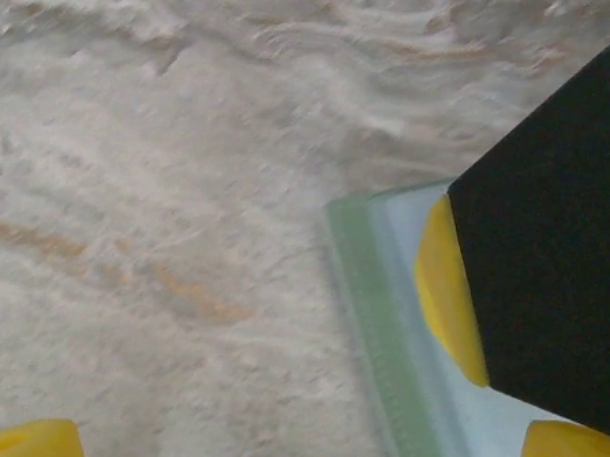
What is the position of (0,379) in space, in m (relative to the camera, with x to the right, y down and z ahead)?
(-0.085, 0.042, 0.145)

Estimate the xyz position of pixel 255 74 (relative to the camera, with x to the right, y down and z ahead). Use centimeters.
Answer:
(-1.7, -5.4, 18.9)

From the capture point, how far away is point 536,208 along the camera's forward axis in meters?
0.085

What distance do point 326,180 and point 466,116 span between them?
5.8 centimetres

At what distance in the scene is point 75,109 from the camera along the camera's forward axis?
0.176m

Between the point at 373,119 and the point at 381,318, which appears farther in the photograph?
the point at 373,119

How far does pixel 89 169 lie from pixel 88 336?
0.053m

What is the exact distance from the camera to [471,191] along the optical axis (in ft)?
0.313

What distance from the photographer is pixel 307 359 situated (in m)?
0.158

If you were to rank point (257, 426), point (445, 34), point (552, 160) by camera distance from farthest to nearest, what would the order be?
1. point (445, 34)
2. point (257, 426)
3. point (552, 160)

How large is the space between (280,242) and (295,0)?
0.311ft

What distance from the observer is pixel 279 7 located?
20.0 cm

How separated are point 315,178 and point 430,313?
7.4cm

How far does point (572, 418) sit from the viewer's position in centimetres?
8.1

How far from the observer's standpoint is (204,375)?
0.501ft

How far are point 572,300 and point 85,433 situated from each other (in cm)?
12.7

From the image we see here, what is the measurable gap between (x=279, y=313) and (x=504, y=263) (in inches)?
3.35

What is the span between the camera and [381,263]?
0.171 meters

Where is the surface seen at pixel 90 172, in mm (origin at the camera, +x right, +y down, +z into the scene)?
(-68, -18, 169)

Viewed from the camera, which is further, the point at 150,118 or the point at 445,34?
the point at 445,34

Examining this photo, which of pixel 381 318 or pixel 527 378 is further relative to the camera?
pixel 381 318

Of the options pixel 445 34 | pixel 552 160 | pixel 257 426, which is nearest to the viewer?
pixel 552 160

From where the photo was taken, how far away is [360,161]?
0.183 metres
